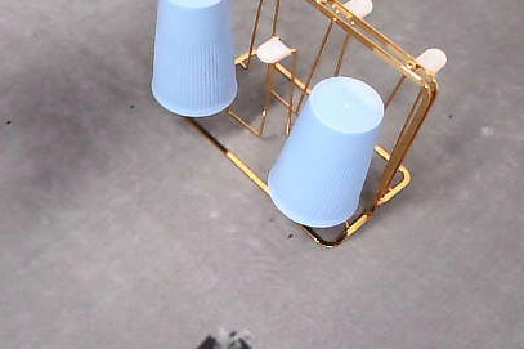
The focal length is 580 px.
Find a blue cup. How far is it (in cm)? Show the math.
Position in the image: (195, 71)
Opposite edges: (155, 41), (232, 41)
Span in the image = 232 - 155 = 77 px
Real span ≈ 6.4 cm
Depth = focal length × real span / span in the image = 580 × 6.4 / 77 = 48.2 cm
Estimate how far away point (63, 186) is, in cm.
54.1
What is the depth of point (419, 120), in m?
0.452
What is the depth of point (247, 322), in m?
0.492
